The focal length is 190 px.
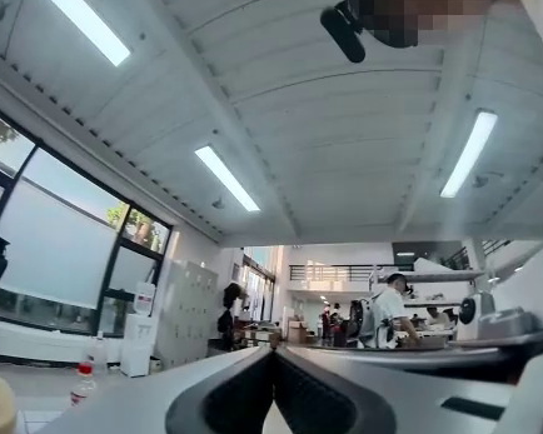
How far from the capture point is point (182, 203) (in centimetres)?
333.6

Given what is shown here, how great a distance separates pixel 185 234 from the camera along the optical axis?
11.508 ft

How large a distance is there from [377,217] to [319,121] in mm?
2073

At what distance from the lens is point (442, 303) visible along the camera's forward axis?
6.290ft

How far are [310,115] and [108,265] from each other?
3.23 m

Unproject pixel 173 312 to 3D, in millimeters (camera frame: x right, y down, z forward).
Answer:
(-1529, 1411, 2459)

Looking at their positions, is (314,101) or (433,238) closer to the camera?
(314,101)

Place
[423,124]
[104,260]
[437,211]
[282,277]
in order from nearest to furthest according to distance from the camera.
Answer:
[423,124], [104,260], [437,211], [282,277]

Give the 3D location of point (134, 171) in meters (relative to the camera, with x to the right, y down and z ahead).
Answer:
(-2.024, -0.755, 2.514)

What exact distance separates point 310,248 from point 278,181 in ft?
11.53

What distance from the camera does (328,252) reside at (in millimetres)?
5532

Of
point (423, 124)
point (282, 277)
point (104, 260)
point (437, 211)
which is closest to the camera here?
point (423, 124)

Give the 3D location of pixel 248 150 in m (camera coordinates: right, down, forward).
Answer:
(-0.242, -0.712, 2.024)

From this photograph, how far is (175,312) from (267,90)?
3031mm

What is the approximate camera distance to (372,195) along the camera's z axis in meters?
2.65

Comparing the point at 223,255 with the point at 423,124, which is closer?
the point at 423,124

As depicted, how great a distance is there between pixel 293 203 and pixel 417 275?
2.19m

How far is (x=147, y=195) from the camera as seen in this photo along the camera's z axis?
9.311 ft

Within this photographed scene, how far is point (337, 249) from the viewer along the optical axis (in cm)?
551.0

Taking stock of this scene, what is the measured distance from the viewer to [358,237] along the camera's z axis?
131.09 inches

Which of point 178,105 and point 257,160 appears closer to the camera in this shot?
point 178,105

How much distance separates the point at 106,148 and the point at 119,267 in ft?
5.74

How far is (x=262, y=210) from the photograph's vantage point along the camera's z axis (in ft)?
10.95
